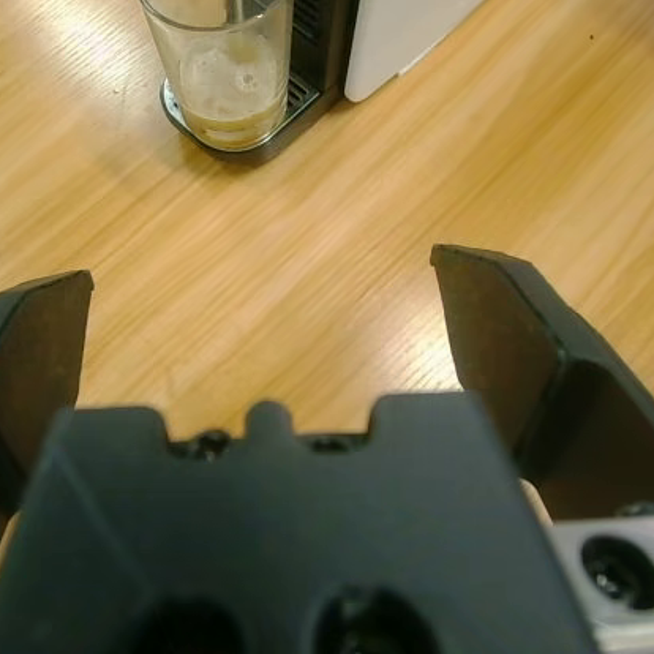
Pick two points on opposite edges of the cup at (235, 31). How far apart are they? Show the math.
Actual span ≈ 6.4 cm
Edges: (149, 25), (289, 35)
Apparent span = √((289 − 149)² + (35 − 25)²) = 140 px
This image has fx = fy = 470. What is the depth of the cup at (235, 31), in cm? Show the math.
Depth = focal length × actual span / apparent span = 470 × 6.4 / 140 = 21.5 cm
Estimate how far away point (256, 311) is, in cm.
26.9
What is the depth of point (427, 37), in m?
0.31
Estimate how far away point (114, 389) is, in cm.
25.8
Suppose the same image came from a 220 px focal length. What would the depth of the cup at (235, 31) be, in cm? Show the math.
Depth = focal length × actual span / apparent span = 220 × 6.4 / 140 = 10.1 cm
